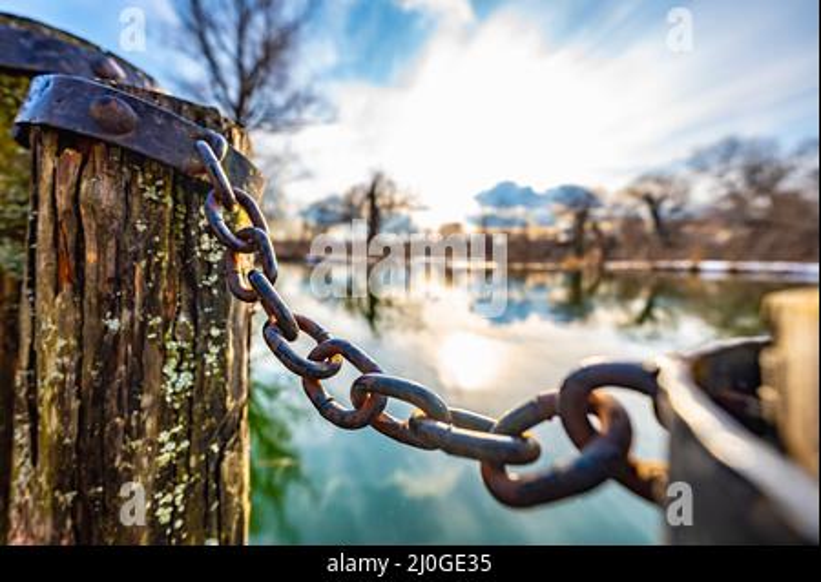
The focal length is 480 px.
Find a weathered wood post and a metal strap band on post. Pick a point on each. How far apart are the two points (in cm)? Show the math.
Weathered wood post: pixel (126, 327), depth ≈ 36.2 cm
Metal strap band on post: pixel (124, 124), depth ≈ 34.7 cm
Gap in the image plane ≈ 14.8 cm
Depth gap = 36.2 - 34.7 = 1.5 cm
Distance = sqrt(gap in the image plane^2 + depth gap^2) = sqrt(14.8^2 + 1.5^2) = 14.9 cm
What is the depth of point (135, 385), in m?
0.364
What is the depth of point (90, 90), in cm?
34.4
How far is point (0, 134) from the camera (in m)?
0.450
